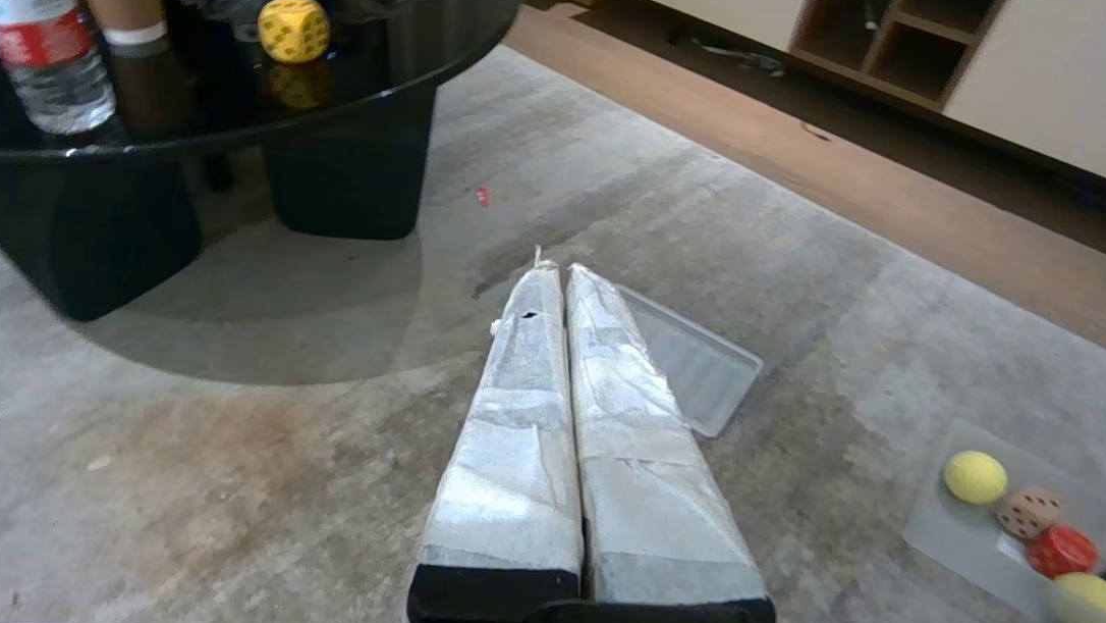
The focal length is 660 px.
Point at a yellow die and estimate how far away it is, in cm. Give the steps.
Position in the image: (291, 18)
Edges: (259, 30), (329, 30)
Span in pixels = 329 - 259 = 70 px
Actual span ~ 7.0 cm
Distance from the camera = focal length * actual span / span in pixels = 660 * 7.0 / 70 = 66.0 cm
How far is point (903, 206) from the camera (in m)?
1.348
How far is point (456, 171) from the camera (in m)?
1.321
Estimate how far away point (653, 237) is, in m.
1.212
